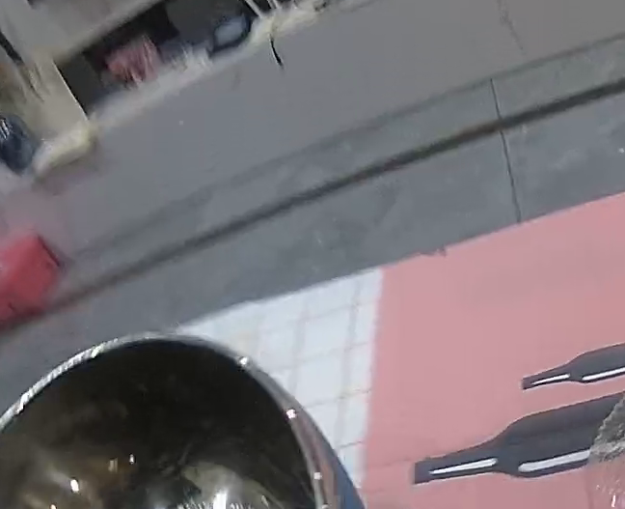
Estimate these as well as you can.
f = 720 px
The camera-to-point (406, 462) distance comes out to 0.44 metres.
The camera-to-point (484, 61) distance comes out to 1.55 metres.
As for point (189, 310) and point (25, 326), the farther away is point (25, 326).
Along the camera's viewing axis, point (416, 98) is 1.63 metres out.
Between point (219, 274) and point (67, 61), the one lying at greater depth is point (67, 61).
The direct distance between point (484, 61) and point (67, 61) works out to 1.14 metres.
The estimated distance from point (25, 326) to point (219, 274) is 0.73 metres.
